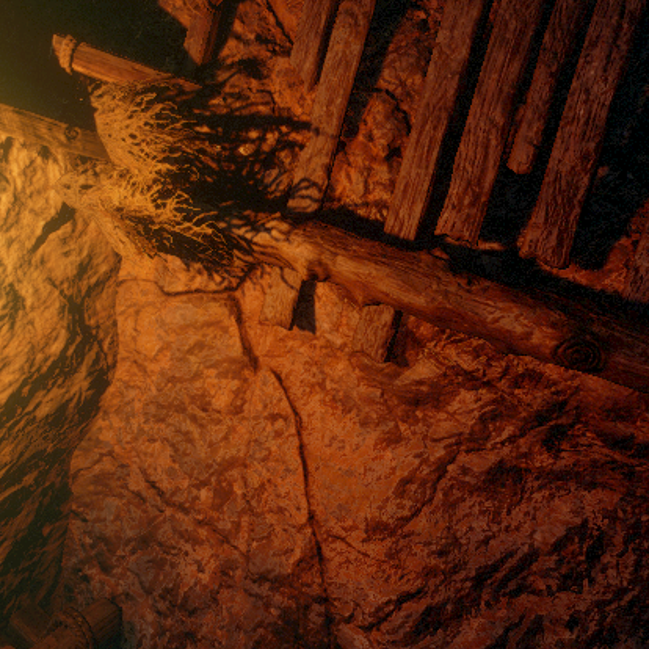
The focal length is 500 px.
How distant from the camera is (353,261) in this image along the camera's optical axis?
108 inches

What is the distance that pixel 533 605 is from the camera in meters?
3.27

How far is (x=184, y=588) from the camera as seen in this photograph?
4.35 metres

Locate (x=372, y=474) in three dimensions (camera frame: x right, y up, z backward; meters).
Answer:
(0.33, -0.98, -3.50)

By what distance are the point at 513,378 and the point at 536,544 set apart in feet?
3.67

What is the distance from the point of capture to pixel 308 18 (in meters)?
3.11

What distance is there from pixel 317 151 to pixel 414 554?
268 cm

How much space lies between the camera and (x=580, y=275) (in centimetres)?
269

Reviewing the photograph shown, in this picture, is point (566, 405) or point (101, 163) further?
point (101, 163)

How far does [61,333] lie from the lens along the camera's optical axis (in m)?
3.82

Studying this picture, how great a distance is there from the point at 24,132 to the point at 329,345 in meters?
2.20

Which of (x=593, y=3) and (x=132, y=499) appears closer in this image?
(x=593, y=3)

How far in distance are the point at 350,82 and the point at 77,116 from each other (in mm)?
1737

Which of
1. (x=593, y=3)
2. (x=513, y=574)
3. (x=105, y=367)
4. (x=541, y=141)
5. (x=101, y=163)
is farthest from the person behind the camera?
(x=105, y=367)

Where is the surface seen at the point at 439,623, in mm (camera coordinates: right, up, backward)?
(746, -1875, -3417)

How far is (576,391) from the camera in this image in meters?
2.66

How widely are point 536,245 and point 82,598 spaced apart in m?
4.96

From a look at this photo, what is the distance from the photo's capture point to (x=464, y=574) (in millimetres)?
3369

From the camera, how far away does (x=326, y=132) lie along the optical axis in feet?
10.2

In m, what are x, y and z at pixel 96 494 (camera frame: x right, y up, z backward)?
(-1.99, -1.46, -4.71)

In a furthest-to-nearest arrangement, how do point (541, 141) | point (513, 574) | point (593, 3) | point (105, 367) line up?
point (105, 367)
point (513, 574)
point (593, 3)
point (541, 141)

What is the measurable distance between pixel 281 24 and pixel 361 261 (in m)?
1.90

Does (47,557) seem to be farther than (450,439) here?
Yes
